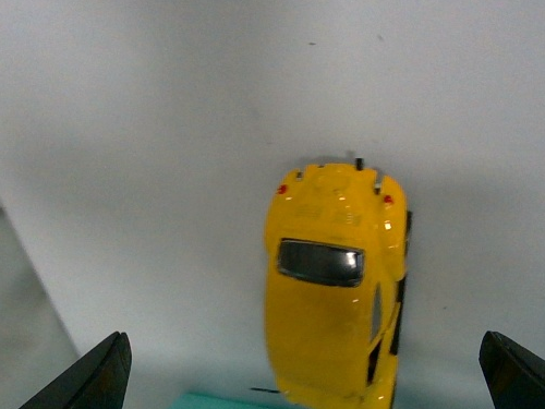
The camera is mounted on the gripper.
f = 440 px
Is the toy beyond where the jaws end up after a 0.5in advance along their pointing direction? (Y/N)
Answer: Y
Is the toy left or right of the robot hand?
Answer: right
